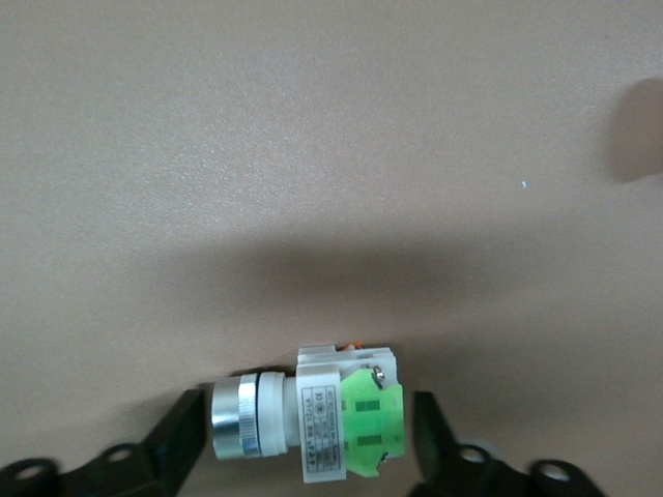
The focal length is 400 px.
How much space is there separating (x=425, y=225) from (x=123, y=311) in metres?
0.12

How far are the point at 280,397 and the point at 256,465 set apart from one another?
45 mm

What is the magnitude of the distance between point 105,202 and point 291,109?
0.245ft

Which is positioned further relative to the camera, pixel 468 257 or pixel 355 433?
pixel 468 257

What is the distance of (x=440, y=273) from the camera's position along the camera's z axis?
15.6 cm

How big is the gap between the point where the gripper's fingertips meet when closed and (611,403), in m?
0.13

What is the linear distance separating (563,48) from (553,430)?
0.499 feet

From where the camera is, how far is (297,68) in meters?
0.14

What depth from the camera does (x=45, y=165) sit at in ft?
0.46

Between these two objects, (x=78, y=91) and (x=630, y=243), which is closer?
(x=78, y=91)

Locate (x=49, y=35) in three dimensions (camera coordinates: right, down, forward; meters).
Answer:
(-0.097, -0.074, 0.135)

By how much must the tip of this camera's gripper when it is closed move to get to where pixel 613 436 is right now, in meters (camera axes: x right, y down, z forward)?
(0.129, 0.016, 0.005)

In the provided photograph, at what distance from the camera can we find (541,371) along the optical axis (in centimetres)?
16.3

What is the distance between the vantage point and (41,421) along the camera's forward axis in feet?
0.49

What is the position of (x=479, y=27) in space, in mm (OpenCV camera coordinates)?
(53, -82, 145)

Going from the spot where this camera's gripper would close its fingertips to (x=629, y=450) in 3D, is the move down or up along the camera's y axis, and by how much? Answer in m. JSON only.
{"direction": "down", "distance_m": 0.023}

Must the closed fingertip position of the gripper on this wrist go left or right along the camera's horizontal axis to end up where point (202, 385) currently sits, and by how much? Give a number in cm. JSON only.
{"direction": "left", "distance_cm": 4.0}

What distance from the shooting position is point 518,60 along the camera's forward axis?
0.485 ft

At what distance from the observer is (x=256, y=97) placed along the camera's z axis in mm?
143

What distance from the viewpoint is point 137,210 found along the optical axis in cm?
14.4

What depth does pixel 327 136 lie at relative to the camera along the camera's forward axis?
0.15 m

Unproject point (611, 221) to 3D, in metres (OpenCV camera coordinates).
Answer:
(0.110, -0.013, 0.158)

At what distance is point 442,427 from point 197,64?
14.6cm

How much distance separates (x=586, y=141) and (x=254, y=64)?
12.8cm

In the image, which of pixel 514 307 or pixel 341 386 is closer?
pixel 341 386
